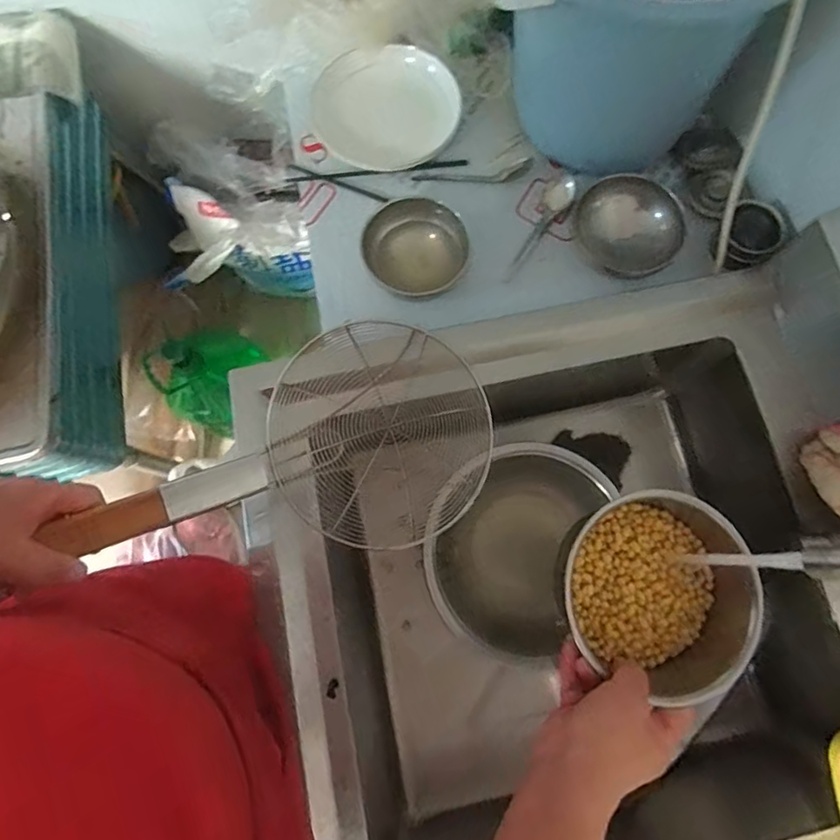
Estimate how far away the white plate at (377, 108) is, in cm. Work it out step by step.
Edge pixels: (309, 108), (462, 108)
True size ≈ 21.0 cm
Size in pixels = 462 - 309 = 153 px
Focal length ≈ 580 px
Depth = focal length * true size / size in pixels = 580 * 21.0 / 153 = 79.6 cm
